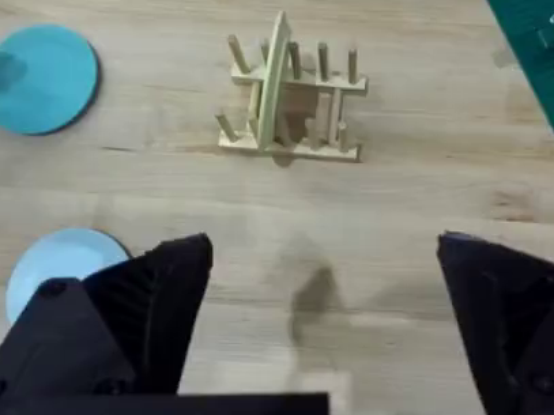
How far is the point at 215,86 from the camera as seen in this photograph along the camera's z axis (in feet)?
1.599

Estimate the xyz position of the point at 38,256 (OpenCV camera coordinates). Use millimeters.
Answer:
(-212, 44, 467)

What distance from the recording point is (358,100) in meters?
0.465

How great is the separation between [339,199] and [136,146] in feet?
0.651

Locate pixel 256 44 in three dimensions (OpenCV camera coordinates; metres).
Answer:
(-0.019, -0.160, 0.491)

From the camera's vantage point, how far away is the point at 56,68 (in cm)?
50.9

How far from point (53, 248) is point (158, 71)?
0.192 m

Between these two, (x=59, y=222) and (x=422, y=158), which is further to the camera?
(x=59, y=222)

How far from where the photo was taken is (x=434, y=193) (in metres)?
0.436

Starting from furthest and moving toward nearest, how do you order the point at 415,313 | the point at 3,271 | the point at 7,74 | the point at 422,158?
the point at 7,74 → the point at 3,271 → the point at 422,158 → the point at 415,313

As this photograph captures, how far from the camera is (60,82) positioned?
505 mm

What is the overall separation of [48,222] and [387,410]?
1.136 ft

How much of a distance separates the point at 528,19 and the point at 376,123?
178 millimetres

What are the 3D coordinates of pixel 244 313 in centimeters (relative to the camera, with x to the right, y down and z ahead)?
(-2.8, 9.2, 43.6)

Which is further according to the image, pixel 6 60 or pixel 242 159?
pixel 6 60

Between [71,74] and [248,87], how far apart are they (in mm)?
173

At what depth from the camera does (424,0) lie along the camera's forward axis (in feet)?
1.567

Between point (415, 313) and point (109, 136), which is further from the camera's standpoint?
point (109, 136)

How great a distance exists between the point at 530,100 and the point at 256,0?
0.281 meters

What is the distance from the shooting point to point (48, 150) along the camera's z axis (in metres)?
0.496

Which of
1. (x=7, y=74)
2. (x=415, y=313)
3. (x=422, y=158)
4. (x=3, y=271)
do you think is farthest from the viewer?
(x=7, y=74)

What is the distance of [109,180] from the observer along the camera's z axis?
1.578 ft

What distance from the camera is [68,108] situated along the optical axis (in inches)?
19.53
